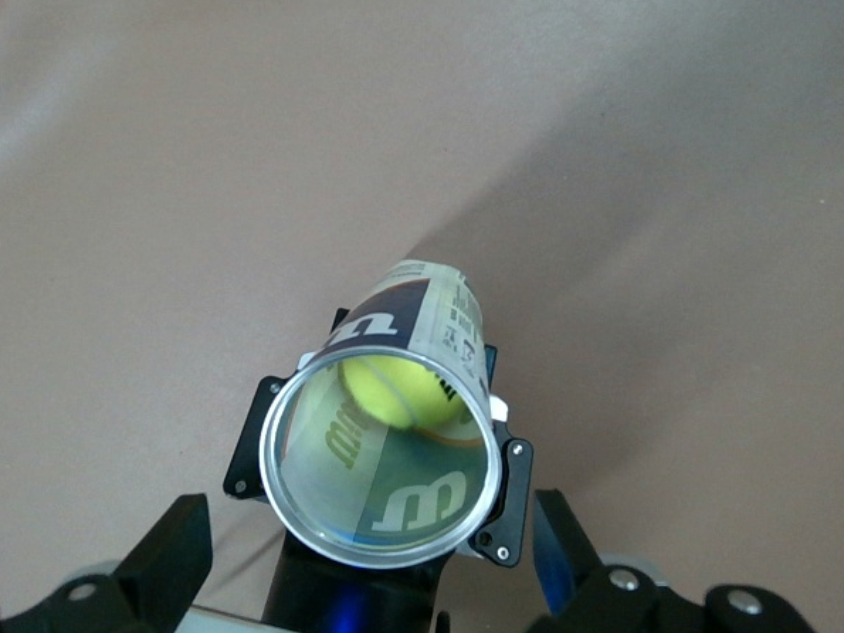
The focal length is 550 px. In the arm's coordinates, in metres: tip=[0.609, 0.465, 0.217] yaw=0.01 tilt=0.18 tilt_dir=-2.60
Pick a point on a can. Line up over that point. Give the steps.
Can: at (375, 494)
Spot straight below the gripper: (408, 407)
Offset right in the image ≈ -0.008 m
Offset up in the image ≈ -0.022 m
Image right, in the arm's axes = (cos(yaw), sin(yaw)) = (cos(0.01), sin(0.01)) = (1.000, 0.010)
Image up, in the arm's axes = (-sin(yaw), cos(yaw)) = (-0.010, 1.000)
Move = offset right · image right + offset up · image up = -0.008 · (1.000, 0.010) + (-0.022) · (-0.010, 1.000) = (-0.008, -0.022) m
Goal = tip + move = (0.609, 0.465) + (-0.008, -0.022) = (0.601, 0.443) m
Length of the move = √((-0.008)² + (-0.022)²) = 0.023 m
Lined up before the move (within 0.02 m)? 0.023 ≥ 0.02, so no
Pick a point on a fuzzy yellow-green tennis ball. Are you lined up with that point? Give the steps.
Fuzzy yellow-green tennis ball: at (392, 388)
Spot straight below the gripper: (408, 407)
Offset right in the image ≈ -0.006 m
Offset up in the image ≈ 0.009 m
Image right, in the arm's axes = (cos(yaw), sin(yaw)) = (cos(0.01), sin(0.01)) = (1.000, 0.010)
Image up, in the arm's axes = (-sin(yaw), cos(yaw)) = (-0.010, 1.000)
Move = offset right · image right + offset up · image up = -0.006 · (1.000, 0.010) + 0.009 · (-0.010, 1.000) = (-0.006, 0.009) m
Goal = tip + move = (0.609, 0.465) + (-0.006, 0.009) = (0.603, 0.474) m
Length of the move = √((-0.006)² + 0.009²) = 0.011 m
Lined up (within 0.02 m)? 0.011 < 0.02, so yes
